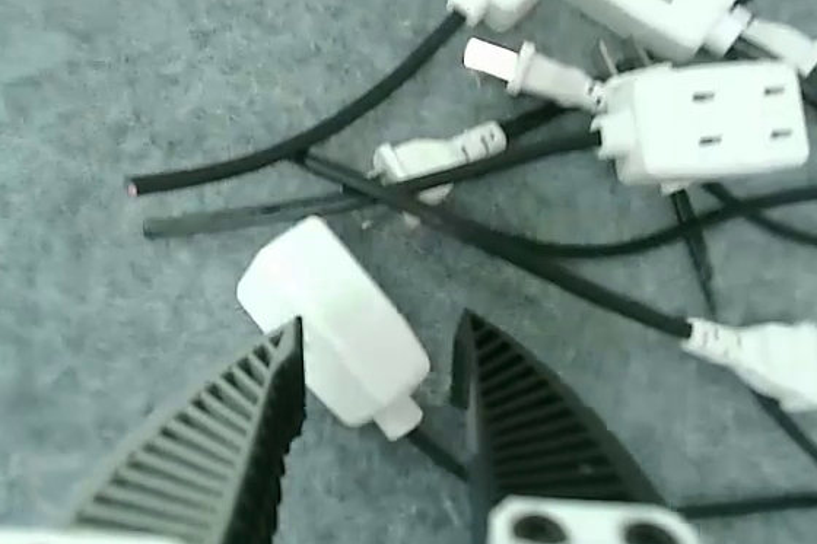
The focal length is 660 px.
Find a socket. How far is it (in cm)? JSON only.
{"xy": [323, 301], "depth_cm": 15.9}
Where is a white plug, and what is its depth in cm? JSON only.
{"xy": [760, 358], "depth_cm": 18.5}
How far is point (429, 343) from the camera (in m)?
0.189
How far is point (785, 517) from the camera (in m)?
0.185
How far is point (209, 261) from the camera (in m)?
0.190
